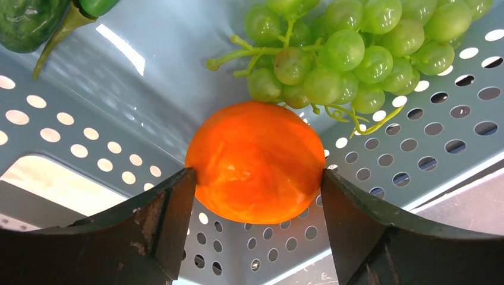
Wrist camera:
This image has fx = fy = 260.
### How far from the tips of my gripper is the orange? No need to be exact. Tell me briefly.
It measures 2cm.

